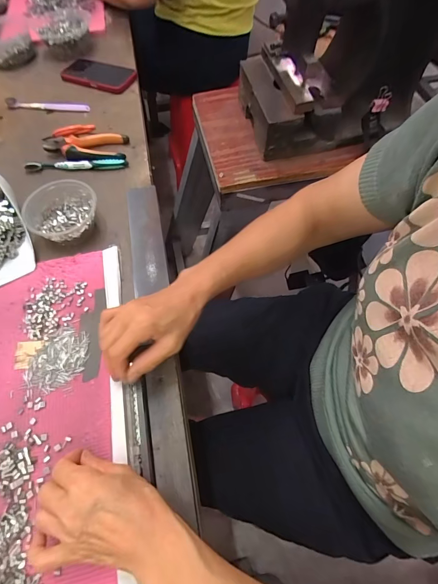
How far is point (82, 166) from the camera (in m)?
0.585
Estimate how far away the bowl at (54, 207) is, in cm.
50.6
